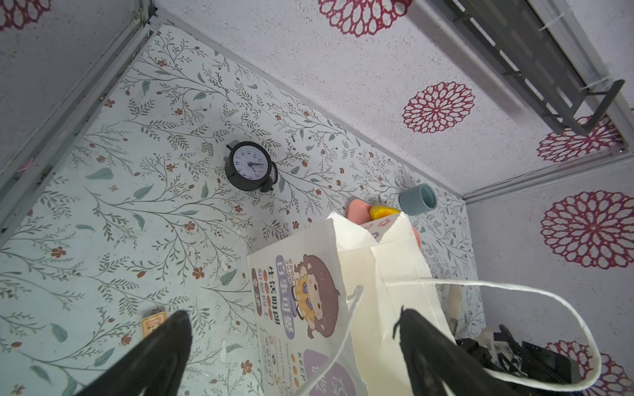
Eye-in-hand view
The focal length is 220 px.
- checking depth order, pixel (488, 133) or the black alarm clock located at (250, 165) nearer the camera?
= black alarm clock located at (250, 165)
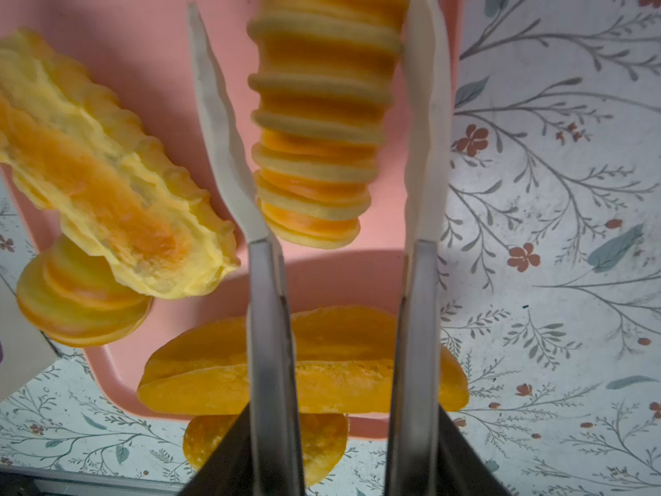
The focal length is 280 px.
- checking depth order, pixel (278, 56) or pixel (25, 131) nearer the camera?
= pixel (278, 56)
